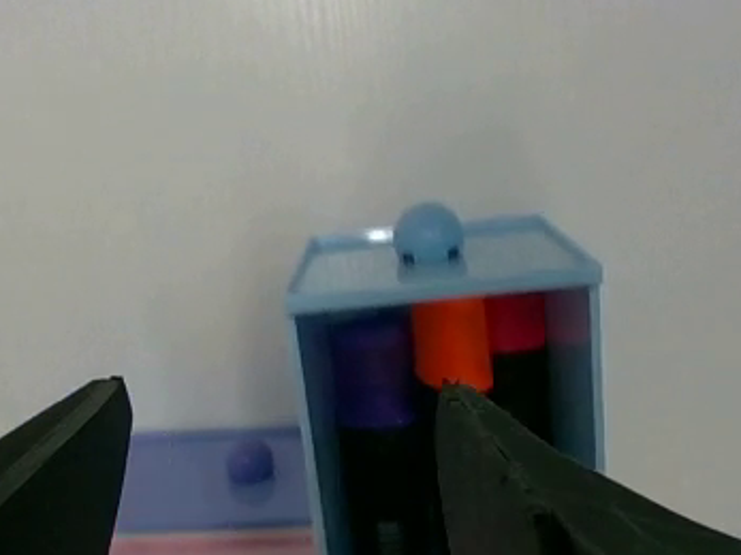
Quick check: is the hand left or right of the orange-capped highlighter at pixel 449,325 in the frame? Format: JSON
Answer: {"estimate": "left"}
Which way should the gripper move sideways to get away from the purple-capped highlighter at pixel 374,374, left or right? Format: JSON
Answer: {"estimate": "left"}
